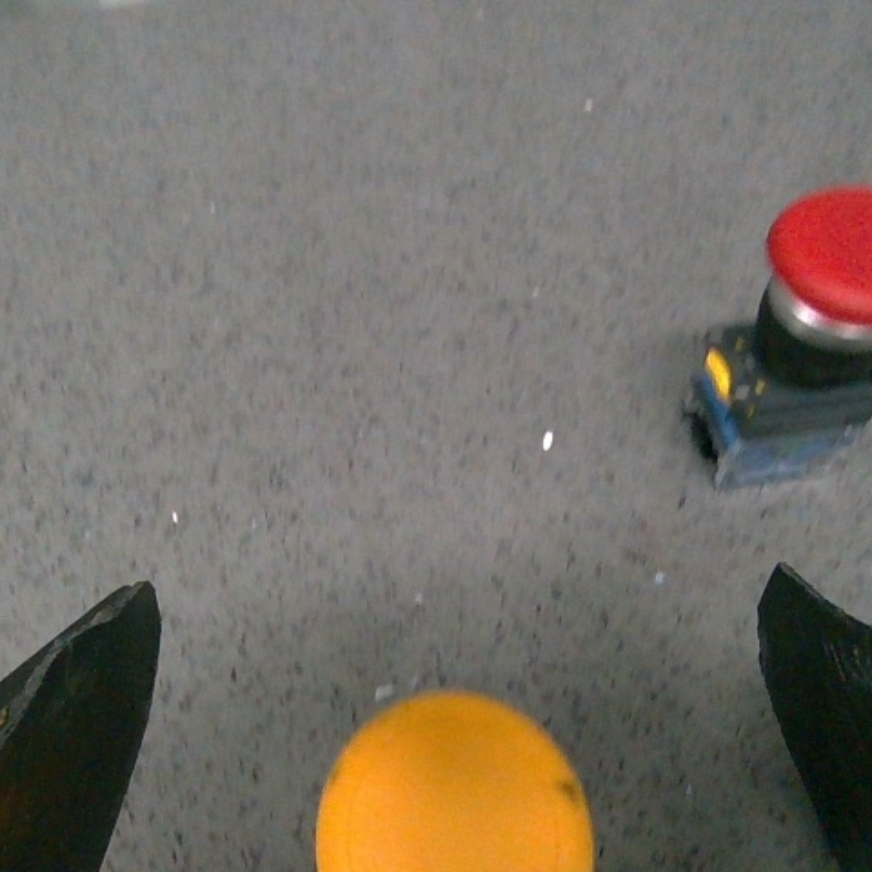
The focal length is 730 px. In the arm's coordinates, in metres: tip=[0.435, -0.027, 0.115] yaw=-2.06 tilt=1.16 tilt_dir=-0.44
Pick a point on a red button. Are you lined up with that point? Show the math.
Red button: at (871, 255)
Spot straight below the gripper: (452, 741)
Error right in the image ≈ 0.088 m
Error up in the image ≈ 0.073 m
Image right, in the arm's axes = (cos(yaw), sin(yaw)) = (cos(-2.06), sin(-2.06)) = (-0.470, -0.883)
Image up, in the arm's axes = (-sin(yaw), cos(yaw)) = (0.883, -0.470)
Move = error right × image right + error up × image up = 0.088 × (-0.470, -0.883) + 0.073 × (0.883, -0.470) = (0.023, -0.112) m
Target = tip + move = (0.435, -0.027) + (0.023, -0.112) = (0.458, -0.139) m
Distance to move = √(0.023² + (-0.112)²) = 0.114 m
Lined up (within 0.02 m)? 0.114 ≥ 0.02, so no
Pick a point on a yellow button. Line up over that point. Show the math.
Yellow button: at (449, 785)
Spot straight below the gripper: (452, 741)
Error right in the image ≈ -0.001 m
Error up in the image ≈ -0.024 m
Image right, in the arm's axes = (cos(yaw), sin(yaw)) = (cos(-2.06), sin(-2.06)) = (-0.470, -0.883)
Image up, in the arm's axes = (-sin(yaw), cos(yaw)) = (0.883, -0.470)
Move = error right × image right + error up × image up = -0.001 × (-0.470, -0.883) + (-0.024) × (0.883, -0.470) = (-0.021, 0.012) m
Target = tip + move = (0.435, -0.027) + (-0.021, 0.012) = (0.414, -0.015) m
Distance to move = √((-0.021)² + 0.012²) = 0.024 m
Already lined up (within 0.02 m)? 0.024 ≥ 0.02, so no
